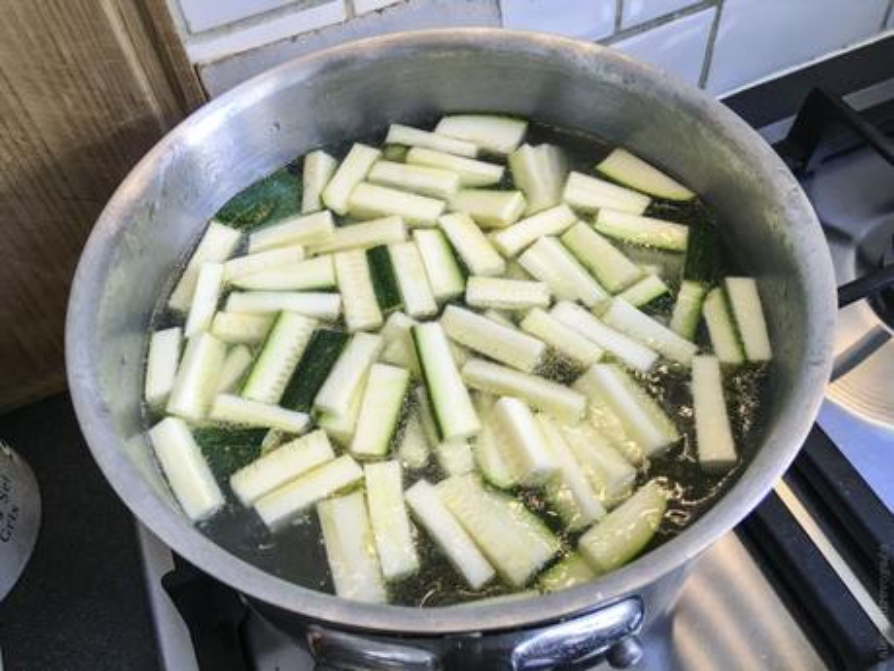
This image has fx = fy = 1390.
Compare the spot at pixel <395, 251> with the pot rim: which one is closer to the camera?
the pot rim
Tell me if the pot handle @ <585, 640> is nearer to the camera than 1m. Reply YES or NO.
YES
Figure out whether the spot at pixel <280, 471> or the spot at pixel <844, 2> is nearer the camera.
the spot at pixel <280, 471>
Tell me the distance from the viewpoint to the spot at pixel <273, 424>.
approximately 0.561m
